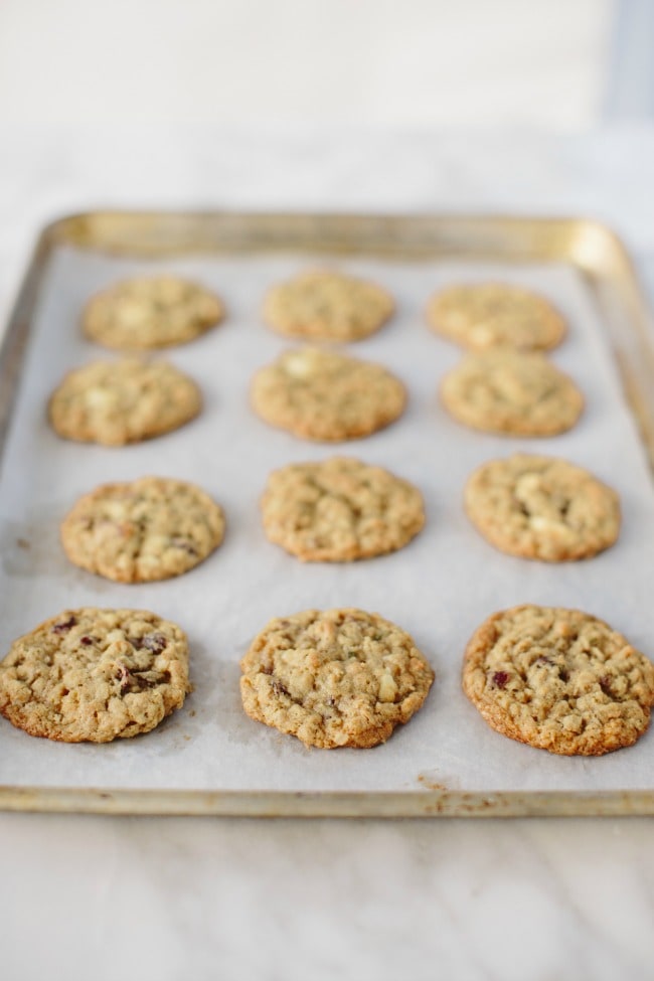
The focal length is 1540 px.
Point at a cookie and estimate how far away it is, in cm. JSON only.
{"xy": [333, 678], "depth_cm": 67.5}
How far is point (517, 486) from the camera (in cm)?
78.3
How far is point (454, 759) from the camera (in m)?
0.65
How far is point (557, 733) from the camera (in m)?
0.65
